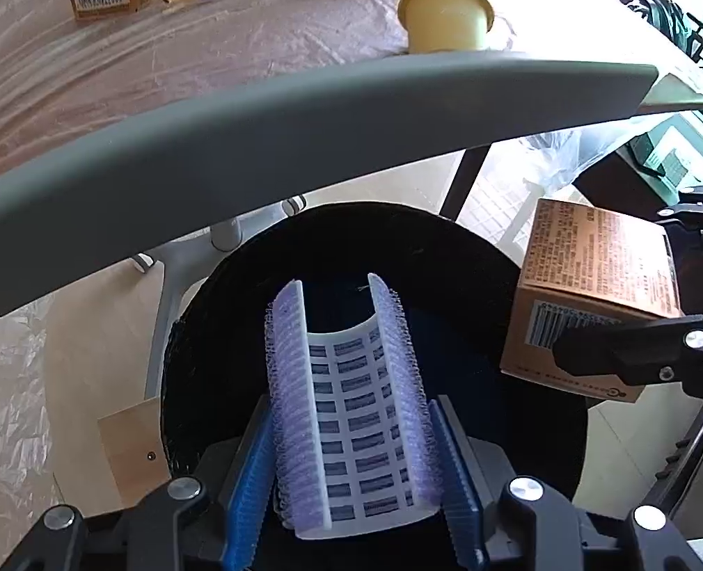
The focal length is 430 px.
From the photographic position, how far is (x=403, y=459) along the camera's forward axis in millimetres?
88

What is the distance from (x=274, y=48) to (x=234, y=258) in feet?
0.38

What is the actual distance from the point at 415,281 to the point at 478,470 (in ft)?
0.69

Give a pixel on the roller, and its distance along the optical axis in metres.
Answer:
[349, 403], 0.097 metres

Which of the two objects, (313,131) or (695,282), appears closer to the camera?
(313,131)

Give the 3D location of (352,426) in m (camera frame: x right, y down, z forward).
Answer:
(0.000, 0.032, 0.093)

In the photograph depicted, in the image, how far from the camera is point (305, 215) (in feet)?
0.78

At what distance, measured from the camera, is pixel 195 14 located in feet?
0.48

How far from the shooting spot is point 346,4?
162mm

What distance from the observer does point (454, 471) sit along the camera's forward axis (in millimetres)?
83

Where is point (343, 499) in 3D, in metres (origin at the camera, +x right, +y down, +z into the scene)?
(-0.002, 0.045, 0.082)

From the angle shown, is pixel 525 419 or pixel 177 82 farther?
pixel 525 419

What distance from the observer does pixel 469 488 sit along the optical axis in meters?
0.08

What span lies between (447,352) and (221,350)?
15.5cm

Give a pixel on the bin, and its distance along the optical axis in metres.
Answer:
(190, 370), 0.201 metres

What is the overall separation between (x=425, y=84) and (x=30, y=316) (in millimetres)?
462

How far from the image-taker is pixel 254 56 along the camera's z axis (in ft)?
0.43

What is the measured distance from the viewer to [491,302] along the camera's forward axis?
264mm

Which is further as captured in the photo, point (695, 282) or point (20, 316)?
point (695, 282)
